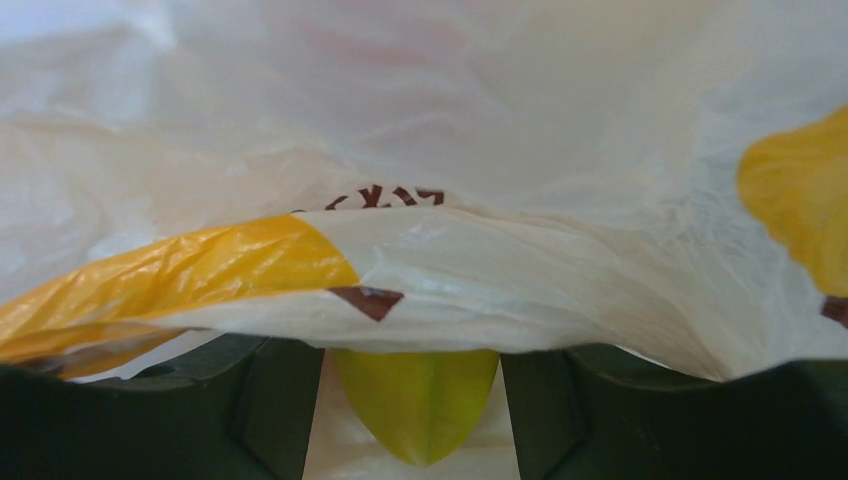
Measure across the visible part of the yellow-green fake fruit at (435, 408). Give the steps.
Real size ≈ 4.1 cm
Opposite edges: (353, 408), (484, 408)
Size in the image = 484 - 353 = 131 px
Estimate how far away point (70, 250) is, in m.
0.196
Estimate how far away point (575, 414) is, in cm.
7.8
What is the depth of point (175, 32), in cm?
20.7
